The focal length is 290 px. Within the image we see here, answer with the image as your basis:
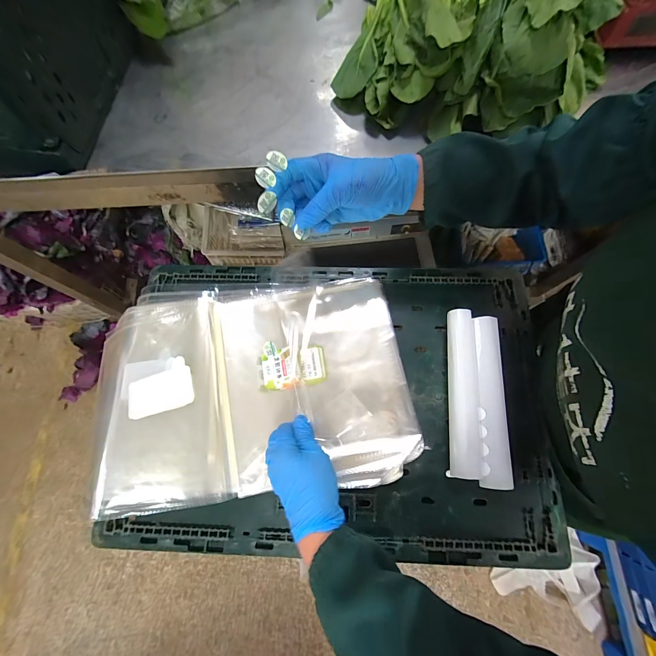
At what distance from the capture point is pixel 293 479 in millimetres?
288

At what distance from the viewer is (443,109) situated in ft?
1.773

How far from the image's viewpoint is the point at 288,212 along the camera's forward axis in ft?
1.056

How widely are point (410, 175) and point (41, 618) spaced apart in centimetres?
177.3

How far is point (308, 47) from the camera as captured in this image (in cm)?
66.8

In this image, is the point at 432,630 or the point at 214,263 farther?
the point at 214,263

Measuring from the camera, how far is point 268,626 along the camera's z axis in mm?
1001

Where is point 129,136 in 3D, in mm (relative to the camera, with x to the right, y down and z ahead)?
(-396, -380, 582)

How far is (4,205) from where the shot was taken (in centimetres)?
57.9

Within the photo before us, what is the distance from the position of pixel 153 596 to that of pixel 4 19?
153.2 cm

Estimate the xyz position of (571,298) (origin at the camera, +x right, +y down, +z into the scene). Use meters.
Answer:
(0.234, -0.029, 0.281)

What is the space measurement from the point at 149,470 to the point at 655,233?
1.812 feet

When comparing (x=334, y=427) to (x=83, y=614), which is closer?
(x=334, y=427)

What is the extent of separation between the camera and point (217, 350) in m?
0.415

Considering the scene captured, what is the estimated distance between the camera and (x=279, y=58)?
2.146 feet

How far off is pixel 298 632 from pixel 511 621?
0.730m

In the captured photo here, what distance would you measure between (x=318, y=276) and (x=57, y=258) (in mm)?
1097

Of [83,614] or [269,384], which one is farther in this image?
[83,614]

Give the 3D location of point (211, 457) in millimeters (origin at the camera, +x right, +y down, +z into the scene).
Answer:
(-149, 166, 377)

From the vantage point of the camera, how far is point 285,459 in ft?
0.989

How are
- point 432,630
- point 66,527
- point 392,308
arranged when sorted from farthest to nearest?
1. point 66,527
2. point 392,308
3. point 432,630

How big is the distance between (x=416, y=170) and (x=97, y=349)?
4.817 ft

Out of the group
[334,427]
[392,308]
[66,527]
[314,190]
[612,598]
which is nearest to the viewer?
[314,190]
